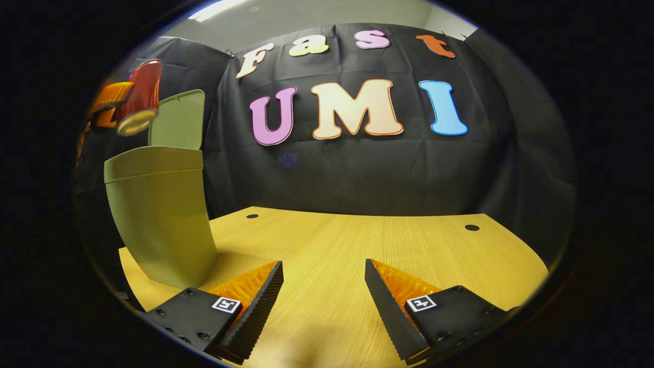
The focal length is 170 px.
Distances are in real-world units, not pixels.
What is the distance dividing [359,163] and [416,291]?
0.588 m

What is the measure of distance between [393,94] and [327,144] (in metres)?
0.376

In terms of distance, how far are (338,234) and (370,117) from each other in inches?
19.59

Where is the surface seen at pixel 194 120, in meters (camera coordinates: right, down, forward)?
(-0.324, -0.179, 0.283)

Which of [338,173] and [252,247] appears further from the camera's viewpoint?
[338,173]

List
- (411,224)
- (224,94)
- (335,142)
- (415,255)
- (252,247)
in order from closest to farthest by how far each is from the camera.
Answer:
(415,255) → (252,247) → (411,224) → (335,142) → (224,94)

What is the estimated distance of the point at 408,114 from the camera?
0.541 metres

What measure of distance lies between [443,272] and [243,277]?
34.7 cm

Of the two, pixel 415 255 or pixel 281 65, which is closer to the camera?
pixel 415 255

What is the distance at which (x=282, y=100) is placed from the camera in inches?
27.67

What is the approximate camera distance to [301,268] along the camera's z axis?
30.6cm

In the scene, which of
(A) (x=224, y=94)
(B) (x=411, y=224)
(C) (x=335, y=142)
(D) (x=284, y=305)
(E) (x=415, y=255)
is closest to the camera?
(D) (x=284, y=305)

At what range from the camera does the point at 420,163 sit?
0.553 m

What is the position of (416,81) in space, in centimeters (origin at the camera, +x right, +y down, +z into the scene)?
(37.9, -49.9, 50.9)

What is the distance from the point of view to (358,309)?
7.12 inches

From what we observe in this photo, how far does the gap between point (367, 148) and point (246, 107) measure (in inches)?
28.85

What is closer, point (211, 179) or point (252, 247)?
point (252, 247)

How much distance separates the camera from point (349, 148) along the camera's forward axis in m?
0.638

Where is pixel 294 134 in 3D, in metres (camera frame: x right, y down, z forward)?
(-0.143, -0.250, 0.711)

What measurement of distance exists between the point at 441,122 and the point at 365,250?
23.21 inches

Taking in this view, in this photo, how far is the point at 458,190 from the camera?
512 millimetres

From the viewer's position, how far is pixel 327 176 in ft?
2.258

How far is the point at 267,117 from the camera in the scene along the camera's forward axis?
748mm
